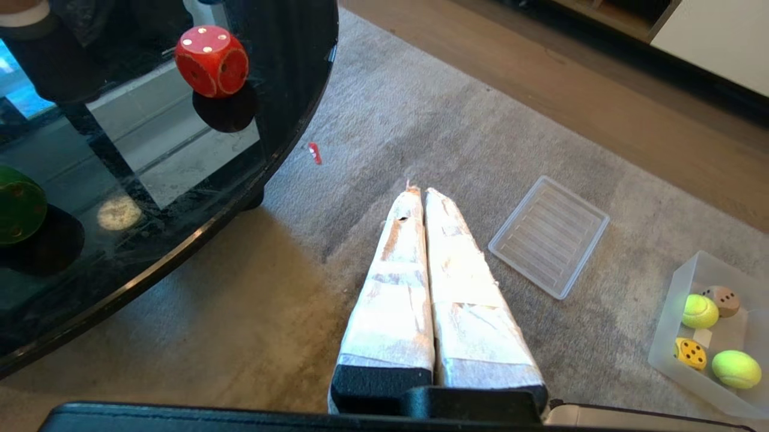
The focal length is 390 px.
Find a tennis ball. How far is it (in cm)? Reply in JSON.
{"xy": [735, 366], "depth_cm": 68.9}
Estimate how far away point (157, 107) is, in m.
0.38
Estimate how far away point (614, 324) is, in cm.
76.8
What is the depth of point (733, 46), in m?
1.01
